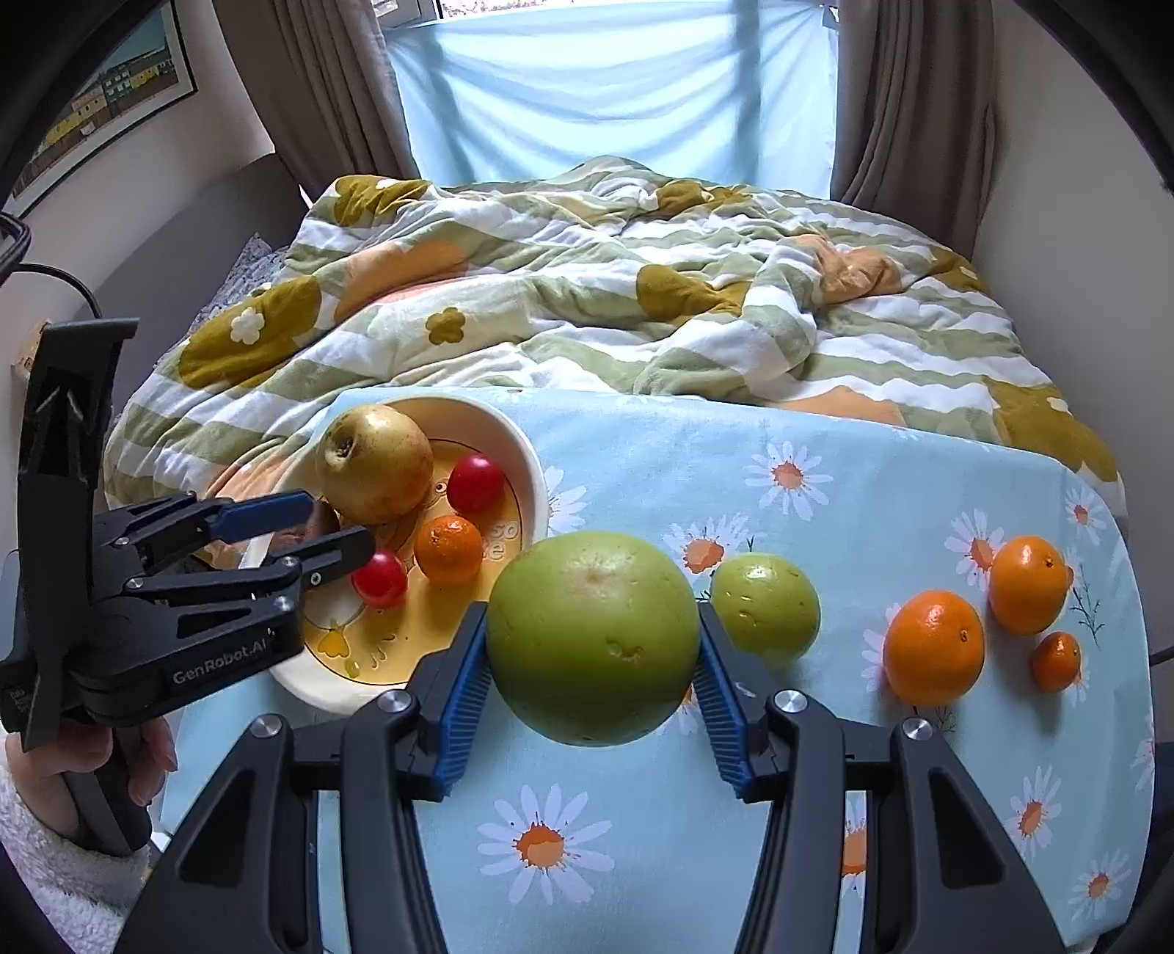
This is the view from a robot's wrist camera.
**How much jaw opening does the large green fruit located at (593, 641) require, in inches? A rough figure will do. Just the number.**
2

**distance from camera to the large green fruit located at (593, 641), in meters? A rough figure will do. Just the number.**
0.08

